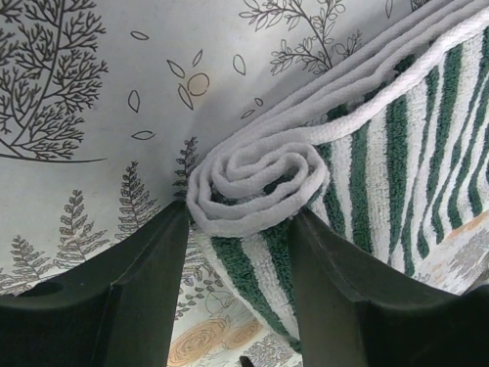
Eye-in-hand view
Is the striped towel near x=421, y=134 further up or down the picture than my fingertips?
Up.

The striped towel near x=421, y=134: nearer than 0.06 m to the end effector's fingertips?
No.

